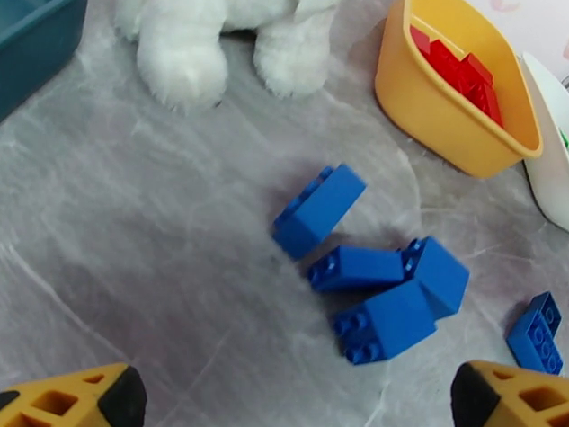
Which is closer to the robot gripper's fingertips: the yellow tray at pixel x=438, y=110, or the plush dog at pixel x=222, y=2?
The plush dog.
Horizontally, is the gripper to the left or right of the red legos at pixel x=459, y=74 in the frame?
Left.
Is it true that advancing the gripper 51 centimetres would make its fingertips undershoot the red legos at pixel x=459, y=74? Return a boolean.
False
